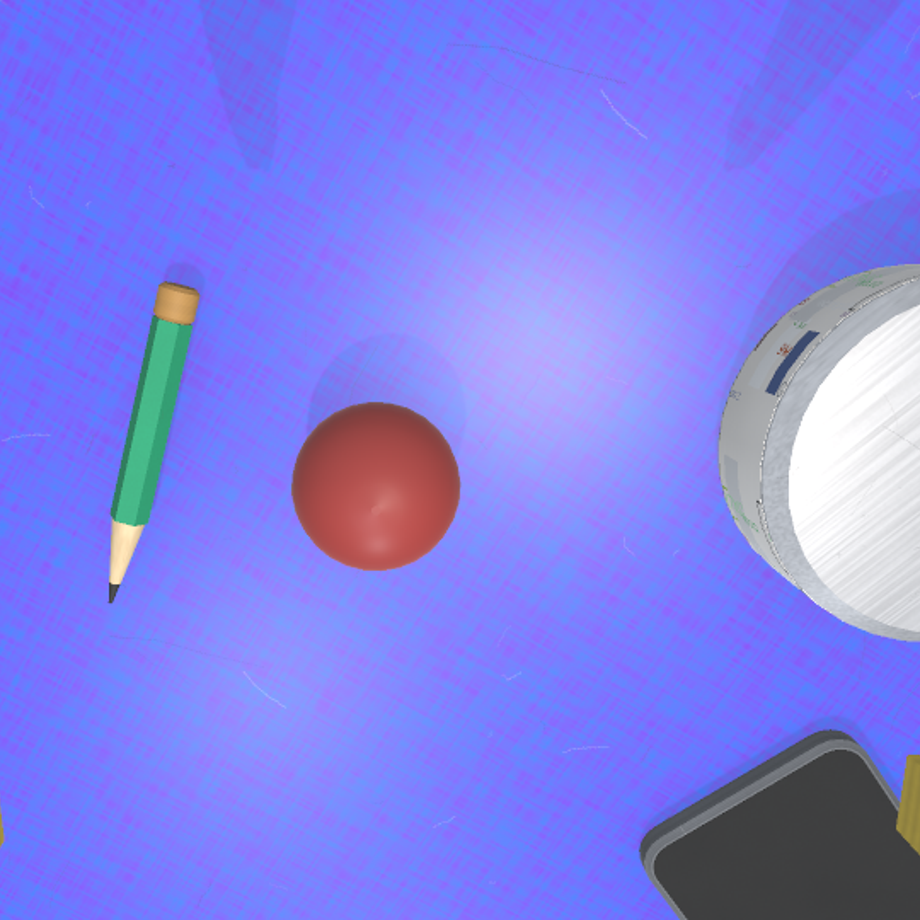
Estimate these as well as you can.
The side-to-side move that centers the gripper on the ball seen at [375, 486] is 0.6 cm to the left.
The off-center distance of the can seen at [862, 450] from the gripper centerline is 9.9 cm to the right.
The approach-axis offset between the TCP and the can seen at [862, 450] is 10.1 cm.
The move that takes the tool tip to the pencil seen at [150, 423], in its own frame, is 6.1 cm to the left, 1.6 cm up and 13.0 cm forward.
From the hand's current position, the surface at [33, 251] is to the left.
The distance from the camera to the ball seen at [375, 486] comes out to 19.6 cm.
